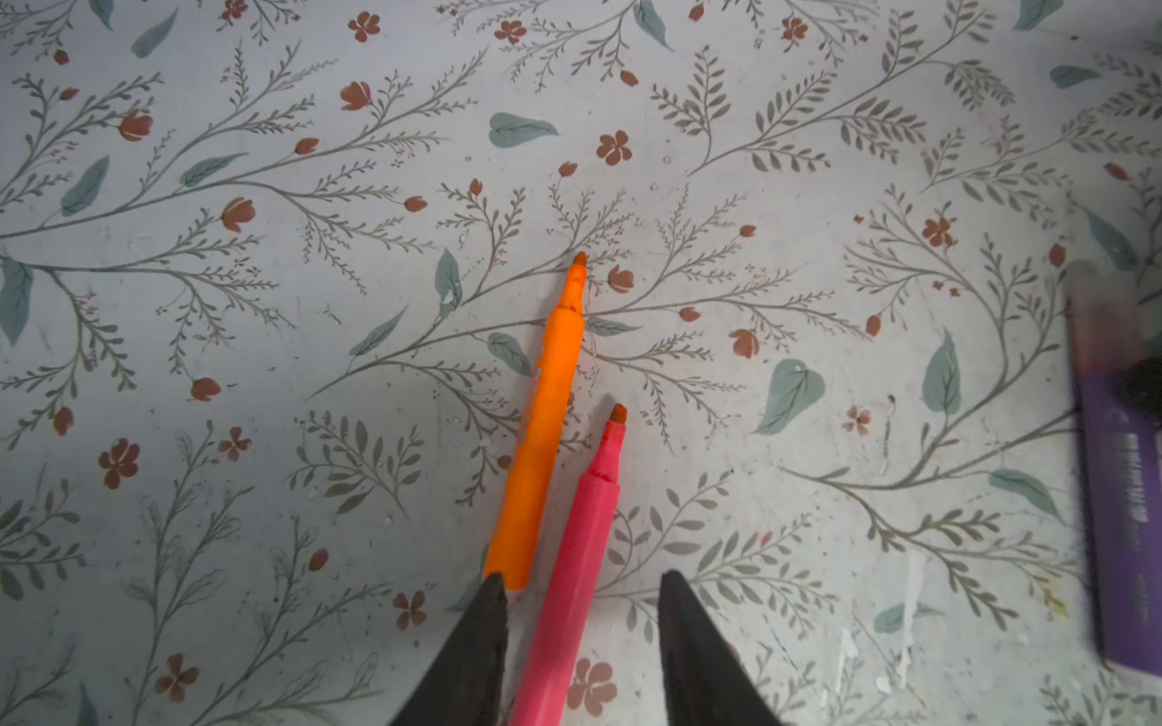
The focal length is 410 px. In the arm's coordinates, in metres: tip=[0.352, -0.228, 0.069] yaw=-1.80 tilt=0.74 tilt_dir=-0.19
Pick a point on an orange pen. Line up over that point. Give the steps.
Orange pen: at (530, 475)
Going straight down, the gripper lands at: (582, 563)
Gap right in the image ~ -0.018 m
Gap up in the image ~ 0.027 m
Image right, in the arm's axes = (cos(yaw), sin(yaw)) = (cos(-1.80), sin(-1.80)) = (-0.227, -0.974)
Image up, in the arm's axes = (-sin(yaw), cos(yaw)) = (0.974, -0.227)
Move = gap right * image right + gap up * image up = -0.018 * (-0.227, -0.974) + 0.027 * (0.974, -0.227) = (0.030, 0.011) m
New position = tip + move = (0.352, -0.228) + (0.030, 0.011) = (0.382, -0.217) m
Distance to move = sqrt(0.030**2 + 0.011**2) = 0.032 m
Lined up before moving (within 0.02 m)? 0.032 >= 0.02, so no
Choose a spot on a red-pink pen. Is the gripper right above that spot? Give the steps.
Red-pink pen: at (546, 679)
Going straight down, the gripper lands at: (582, 563)
Gap right in the image ~ -0.011 m
Gap up in the image ~ -0.031 m
Image right, in the arm's axes = (cos(yaw), sin(yaw)) = (cos(-1.80), sin(-1.80)) = (-0.227, -0.974)
Image up, in the arm's axes = (-sin(yaw), cos(yaw)) = (0.974, -0.227)
Move = gap right * image right + gap up * image up = -0.011 * (-0.227, -0.974) + (-0.031) * (0.974, -0.227) = (-0.028, 0.018) m
New position = tip + move = (0.352, -0.228) + (-0.028, 0.018) = (0.324, -0.210) m
Distance to move = sqrt((-0.028)**2 + 0.018**2) = 0.033 m
Lined up (within 0.02 m)? 0.033 >= 0.02, so no
